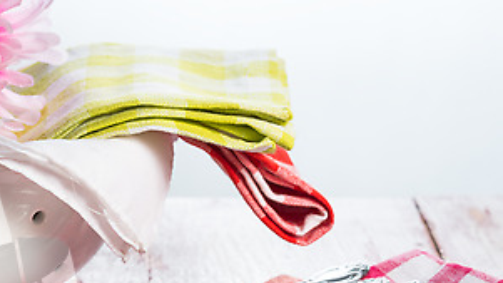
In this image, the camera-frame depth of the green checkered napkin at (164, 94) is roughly 69 cm.
